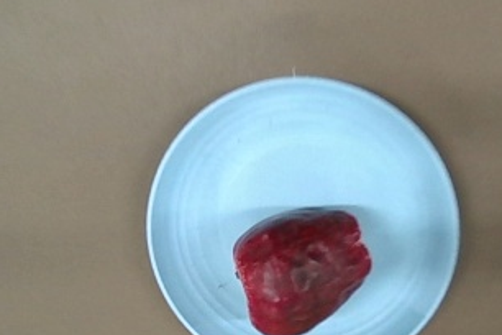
Input: Is it a mistake to think the dark red apple is larger in real life than the round light blue plate at (286, 143)?
Output: yes
Input: If a short strip of tape had to go all the way around its width, which is it more likely to reach around, the dark red apple or the round light blue plate at (286, 143)?
Output: the dark red apple
